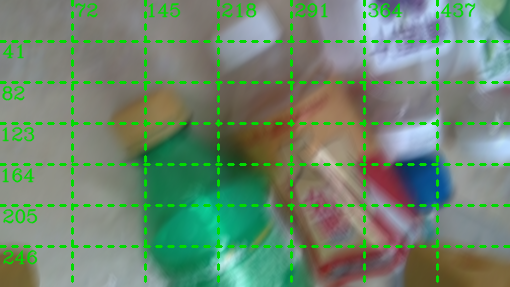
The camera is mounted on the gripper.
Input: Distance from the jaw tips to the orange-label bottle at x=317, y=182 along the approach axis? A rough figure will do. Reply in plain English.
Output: Along where the gripper points, the separation between its tips and the orange-label bottle at x=317, y=182 is 3 inches.
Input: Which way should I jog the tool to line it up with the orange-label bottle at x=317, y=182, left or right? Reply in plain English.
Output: In this image, the orange-label bottle at x=317, y=182 sits on the gripper's right.
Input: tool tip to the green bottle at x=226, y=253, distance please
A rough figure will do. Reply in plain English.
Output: The gap between the jaw tips and the green bottle at x=226, y=253 is about 2 inches.
